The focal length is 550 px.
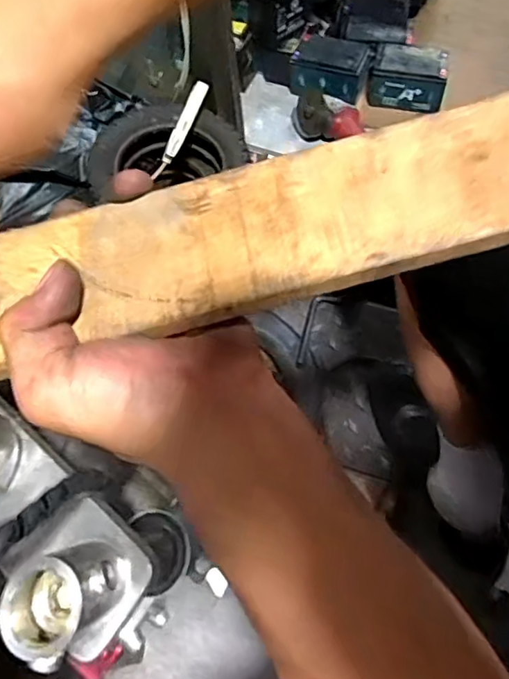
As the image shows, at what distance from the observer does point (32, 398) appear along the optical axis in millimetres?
226

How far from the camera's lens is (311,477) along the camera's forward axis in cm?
26.1

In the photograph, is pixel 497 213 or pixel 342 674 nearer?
pixel 497 213

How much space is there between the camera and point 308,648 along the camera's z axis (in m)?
0.261

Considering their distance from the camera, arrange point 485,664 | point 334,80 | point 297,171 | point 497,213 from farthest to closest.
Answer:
point 334,80, point 485,664, point 297,171, point 497,213

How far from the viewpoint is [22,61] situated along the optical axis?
20.7cm

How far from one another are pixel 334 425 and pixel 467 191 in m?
0.692

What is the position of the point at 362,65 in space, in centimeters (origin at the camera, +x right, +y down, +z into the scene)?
(22.3, -56.8, 103.9)

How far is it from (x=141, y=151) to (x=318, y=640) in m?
0.819

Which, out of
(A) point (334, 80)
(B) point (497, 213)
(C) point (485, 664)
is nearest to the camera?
(B) point (497, 213)

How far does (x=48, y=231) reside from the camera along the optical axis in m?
0.268

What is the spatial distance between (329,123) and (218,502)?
0.922 meters

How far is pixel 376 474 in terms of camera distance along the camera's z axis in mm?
889

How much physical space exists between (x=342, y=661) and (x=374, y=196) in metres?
0.192

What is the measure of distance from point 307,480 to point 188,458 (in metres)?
0.055

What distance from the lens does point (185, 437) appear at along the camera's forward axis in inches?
9.19

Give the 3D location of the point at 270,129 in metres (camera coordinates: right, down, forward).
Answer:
(0.034, -0.452, 1.107)

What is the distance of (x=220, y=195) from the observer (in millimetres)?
254

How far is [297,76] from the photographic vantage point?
110.6cm

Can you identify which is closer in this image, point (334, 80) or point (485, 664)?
point (485, 664)

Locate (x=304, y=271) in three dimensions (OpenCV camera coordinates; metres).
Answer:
(0.021, -0.031, 0.233)

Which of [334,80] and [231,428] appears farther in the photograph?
[334,80]

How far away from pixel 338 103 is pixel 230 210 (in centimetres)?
89.1
